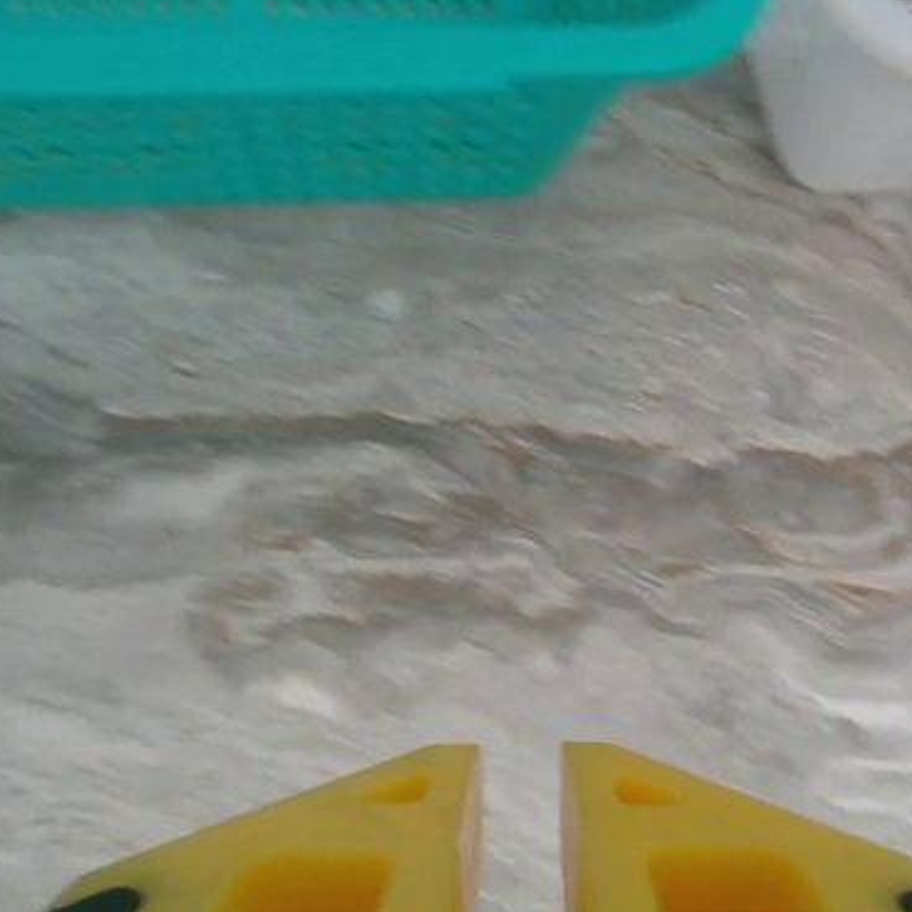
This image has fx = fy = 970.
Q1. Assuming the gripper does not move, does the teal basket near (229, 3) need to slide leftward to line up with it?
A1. No

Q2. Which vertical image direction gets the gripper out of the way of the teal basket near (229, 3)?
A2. Down

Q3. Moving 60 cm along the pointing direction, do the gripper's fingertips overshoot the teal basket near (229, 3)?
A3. Yes

